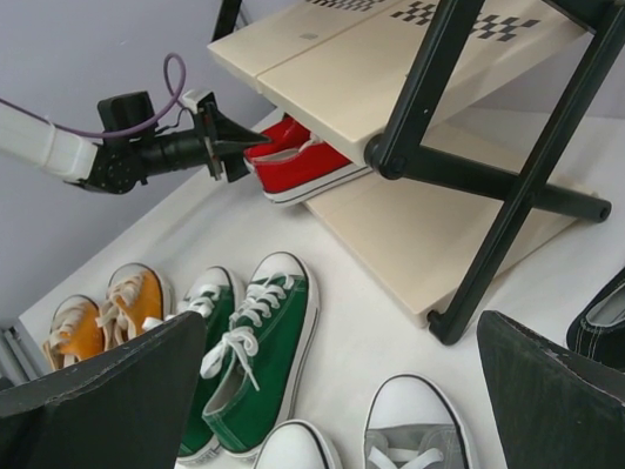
Prompt: Someone meant to say 'the right one' of the green shoe at pixel [261, 355] and the grey shoe at pixel [419, 467], as the camera sees them, but said 'the left one' by mistake. Which did they intend, the green shoe at pixel [261, 355] or the grey shoe at pixel [419, 467]?
Response: The grey shoe.

Prompt: If the gripper closed right now aiming at the grey shoe at pixel [419, 467], on which side of the gripper, from the camera's view, would the grey shoe at pixel [419, 467] be left behind, left or right?
Response: Right.

